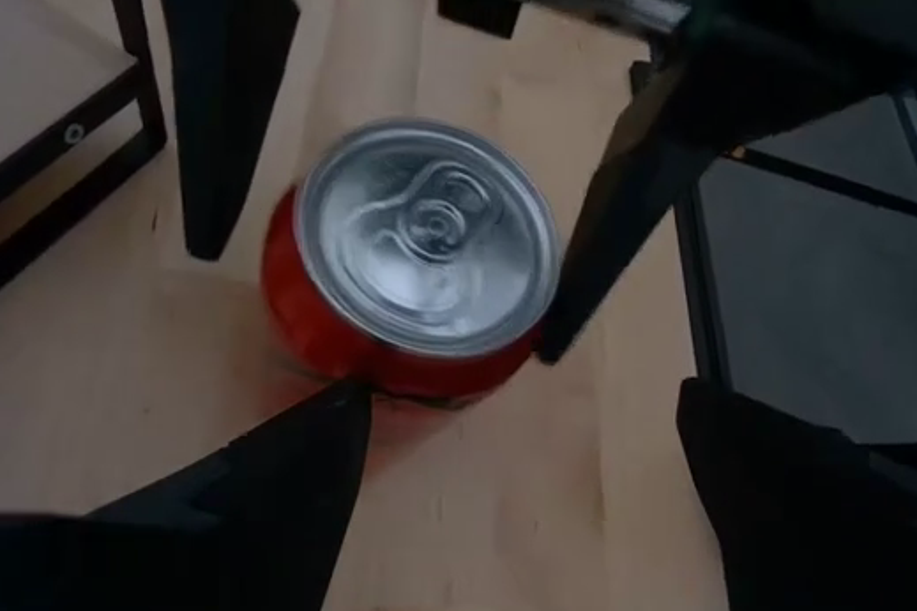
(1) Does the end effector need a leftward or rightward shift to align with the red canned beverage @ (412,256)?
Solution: The answer is left.
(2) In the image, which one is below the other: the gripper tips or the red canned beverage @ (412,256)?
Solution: The gripper tips appear below the red canned beverage @ (412,256) in the image.
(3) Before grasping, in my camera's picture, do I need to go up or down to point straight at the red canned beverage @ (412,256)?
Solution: In the picture, up.
